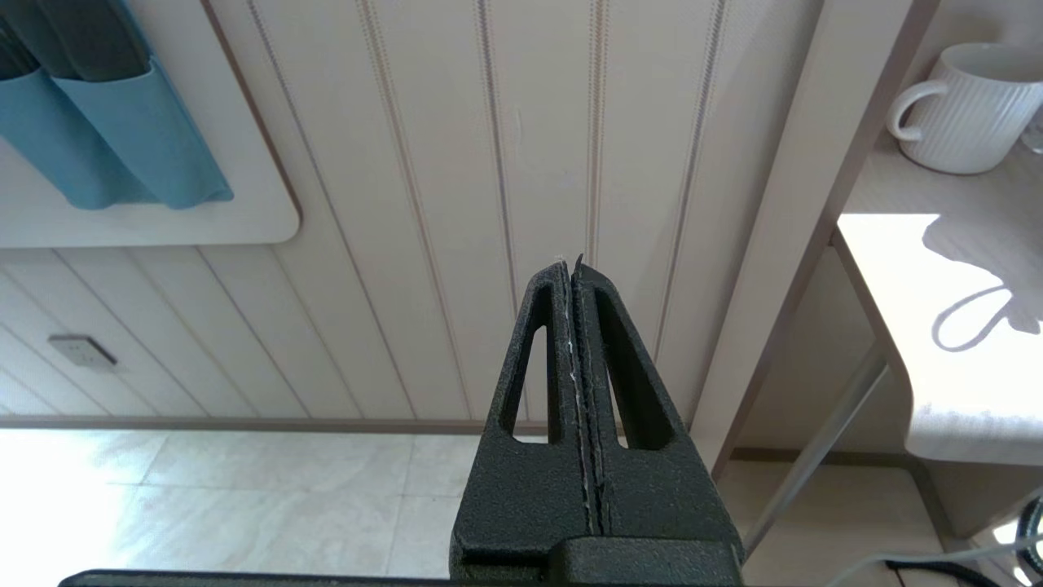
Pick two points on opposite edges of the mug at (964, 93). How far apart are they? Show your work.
Physical span ≈ 10.6 cm
Edge pixels: (935, 64), (1014, 143)
Apparent span = √((1014 − 935)² + (143 − 64)²) = 112 px
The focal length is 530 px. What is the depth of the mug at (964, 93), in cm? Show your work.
Distance from the camera = focal length × physical span / apparent span = 530 × 10.6 / 112 = 50.2 cm
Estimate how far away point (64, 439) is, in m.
1.287
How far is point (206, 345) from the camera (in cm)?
100.6
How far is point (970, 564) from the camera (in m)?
0.952
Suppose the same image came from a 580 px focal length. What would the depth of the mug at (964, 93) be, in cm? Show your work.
Distance from the camera = focal length × physical span / apparent span = 580 × 10.6 / 112 = 54.9 cm
